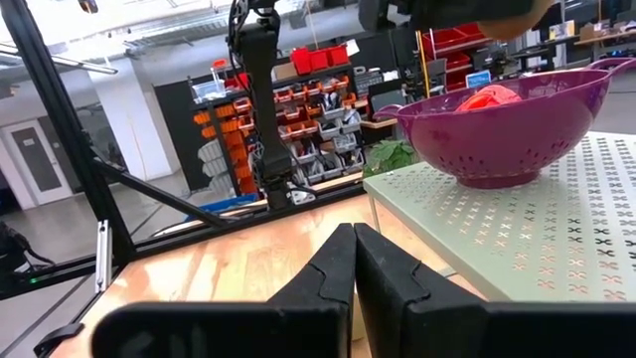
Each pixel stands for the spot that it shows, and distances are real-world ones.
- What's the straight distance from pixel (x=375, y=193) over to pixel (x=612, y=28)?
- Around 236.8 inches
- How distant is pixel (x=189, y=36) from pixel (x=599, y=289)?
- Around 199.9 inches
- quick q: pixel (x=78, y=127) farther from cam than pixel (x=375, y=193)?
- Yes
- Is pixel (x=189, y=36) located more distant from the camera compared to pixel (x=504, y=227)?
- Yes
